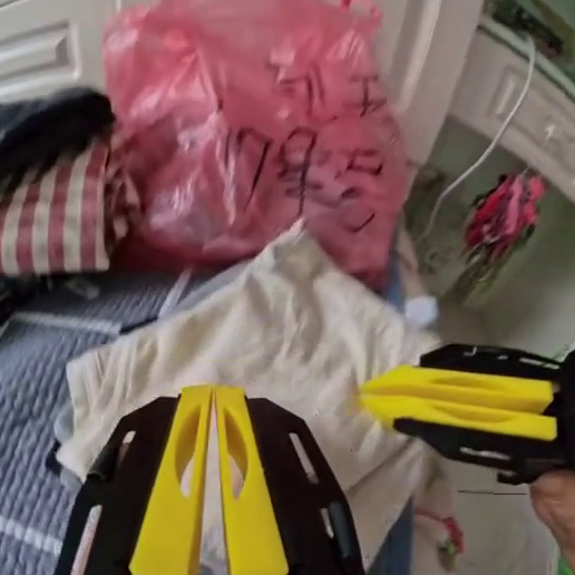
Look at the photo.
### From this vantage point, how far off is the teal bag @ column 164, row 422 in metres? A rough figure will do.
can't see any teal bag

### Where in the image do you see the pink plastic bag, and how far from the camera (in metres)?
column 253, row 146, 0.29 metres

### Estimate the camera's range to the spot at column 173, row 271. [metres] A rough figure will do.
about 0.29 metres

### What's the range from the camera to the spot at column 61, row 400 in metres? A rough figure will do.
about 0.18 metres

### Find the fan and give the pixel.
fan not visible

